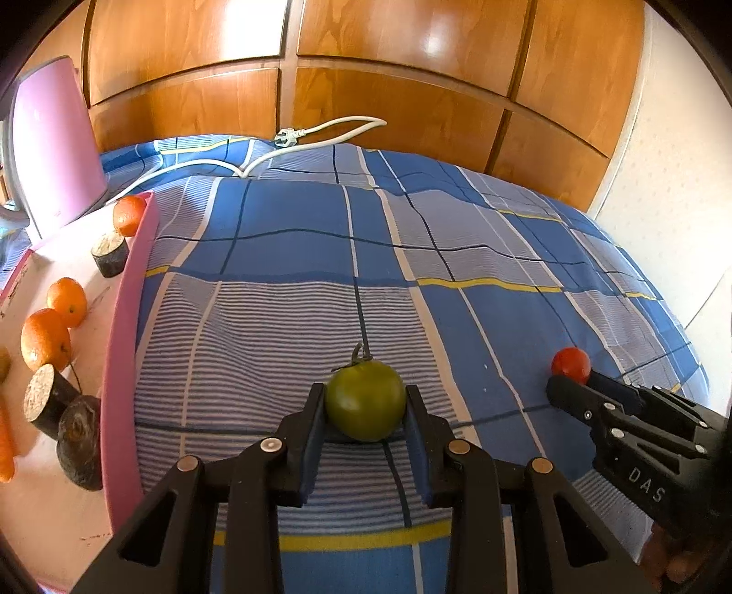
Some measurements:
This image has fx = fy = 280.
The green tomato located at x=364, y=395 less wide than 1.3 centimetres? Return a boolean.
False

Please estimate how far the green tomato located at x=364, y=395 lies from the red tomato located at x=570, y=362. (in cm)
13.1 centimetres

